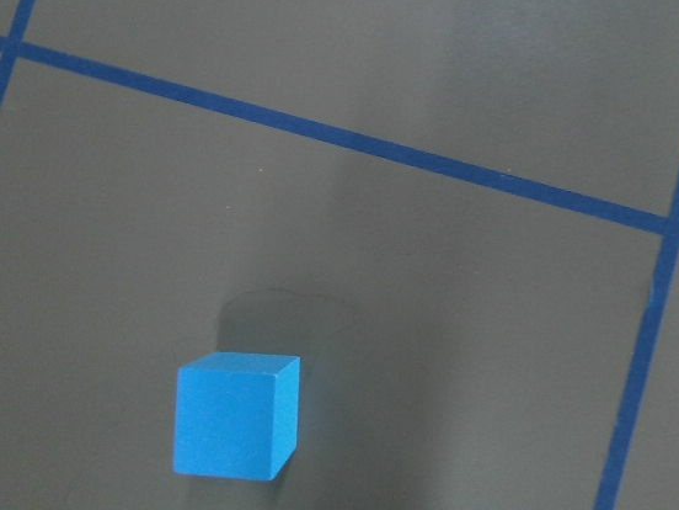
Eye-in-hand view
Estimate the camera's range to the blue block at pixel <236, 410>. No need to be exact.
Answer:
around 28 cm
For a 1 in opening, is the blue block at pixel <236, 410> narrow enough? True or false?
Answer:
false
